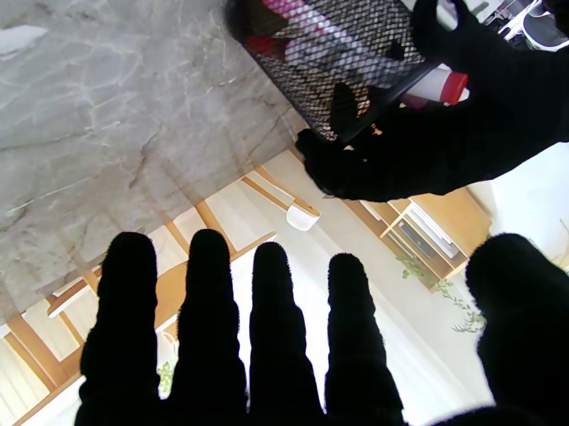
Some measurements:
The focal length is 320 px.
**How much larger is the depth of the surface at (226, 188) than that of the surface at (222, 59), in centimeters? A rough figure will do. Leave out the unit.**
30

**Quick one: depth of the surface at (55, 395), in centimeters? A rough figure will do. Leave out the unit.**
38

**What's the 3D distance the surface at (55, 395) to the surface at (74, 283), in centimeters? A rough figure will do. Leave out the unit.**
13

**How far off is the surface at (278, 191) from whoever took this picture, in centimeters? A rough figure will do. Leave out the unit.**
54

